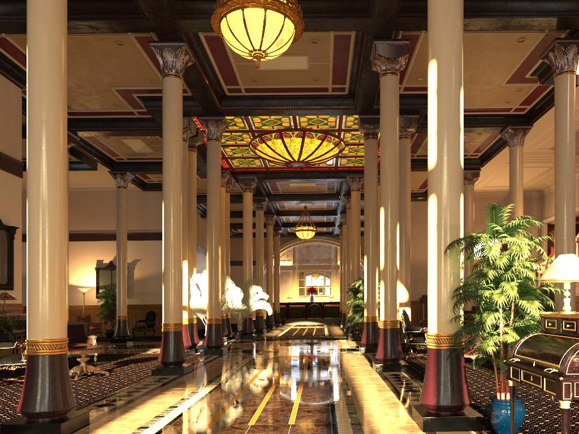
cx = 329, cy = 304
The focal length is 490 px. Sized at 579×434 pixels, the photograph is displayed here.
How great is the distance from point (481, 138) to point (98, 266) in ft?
51.3

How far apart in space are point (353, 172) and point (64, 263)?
14.5 m

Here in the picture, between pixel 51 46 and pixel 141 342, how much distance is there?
519 inches

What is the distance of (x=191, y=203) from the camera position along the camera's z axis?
13048 mm

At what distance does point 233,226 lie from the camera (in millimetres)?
29581

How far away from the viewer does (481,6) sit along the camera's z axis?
26.3 feet

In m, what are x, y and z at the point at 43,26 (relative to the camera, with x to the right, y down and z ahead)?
(-2.77, -2.66, 4.71)

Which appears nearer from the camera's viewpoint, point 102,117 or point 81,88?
point 81,88

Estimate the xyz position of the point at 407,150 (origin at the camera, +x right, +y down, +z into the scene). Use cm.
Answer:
(192, -384, 1227)

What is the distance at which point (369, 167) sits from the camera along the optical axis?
482 inches

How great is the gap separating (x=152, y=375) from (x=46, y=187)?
15.2 feet

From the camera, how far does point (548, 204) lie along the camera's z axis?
22292 millimetres

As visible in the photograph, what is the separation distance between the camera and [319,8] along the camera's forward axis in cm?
799

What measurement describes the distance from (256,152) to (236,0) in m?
9.43

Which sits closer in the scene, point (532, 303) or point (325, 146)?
point (532, 303)

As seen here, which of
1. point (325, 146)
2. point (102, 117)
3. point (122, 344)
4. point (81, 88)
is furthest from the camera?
point (122, 344)

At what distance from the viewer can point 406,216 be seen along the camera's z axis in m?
12.3

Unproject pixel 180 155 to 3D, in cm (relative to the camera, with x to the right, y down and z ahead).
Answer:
(-271, -269, 889)

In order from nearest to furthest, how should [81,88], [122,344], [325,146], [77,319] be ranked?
[81,88] → [325,146] → [122,344] → [77,319]

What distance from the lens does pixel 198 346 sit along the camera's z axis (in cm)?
1310

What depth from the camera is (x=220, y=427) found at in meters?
4.93

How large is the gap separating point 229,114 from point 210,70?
69.8 inches

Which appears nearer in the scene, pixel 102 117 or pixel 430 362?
pixel 430 362
